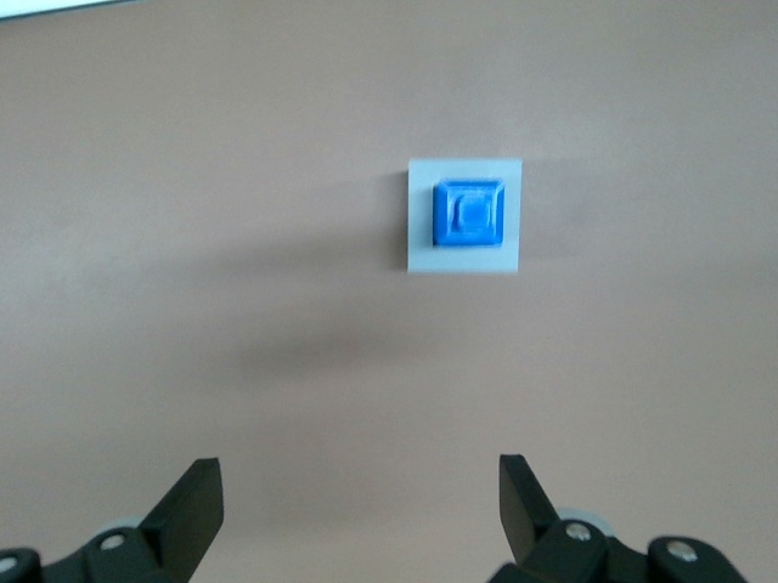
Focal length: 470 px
### What's the minimum gripper opening that fits around the blue block at (460, 239)?
9.1 centimetres

